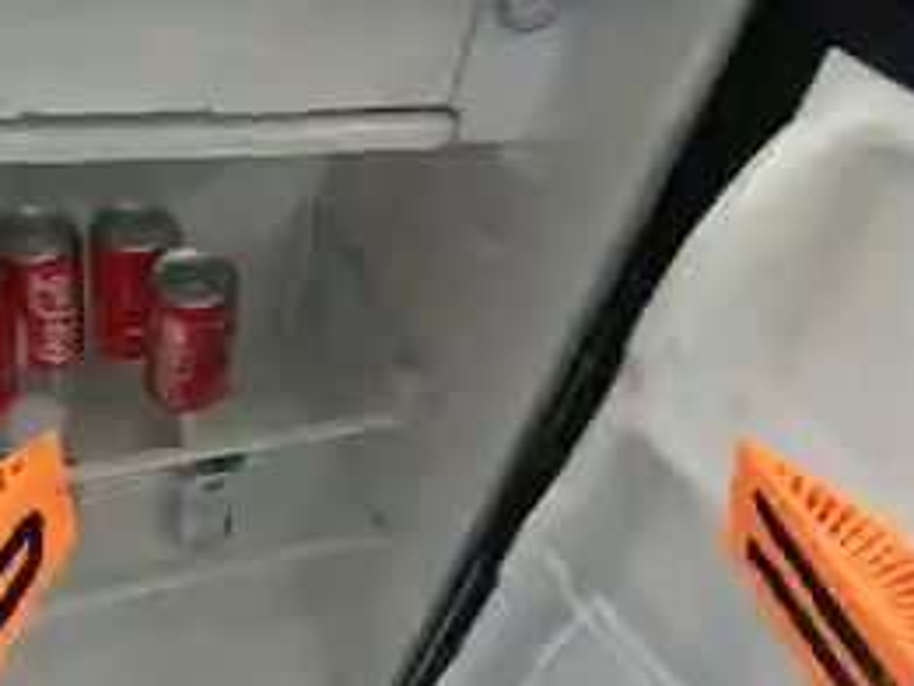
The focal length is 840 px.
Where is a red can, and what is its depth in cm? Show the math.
Pixel: (134, 236)
Edge pixels: (134, 204), (134, 358)
Span in pixels = 358 - 204 = 154 px
Physical span ~ 10.8 cm
Distance from the camera = focal length * physical span / span in pixels = 840 * 10.8 / 154 = 58.9 cm
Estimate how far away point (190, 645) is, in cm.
81.5
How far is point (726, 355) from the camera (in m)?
0.339
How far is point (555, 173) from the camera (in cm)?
44.5
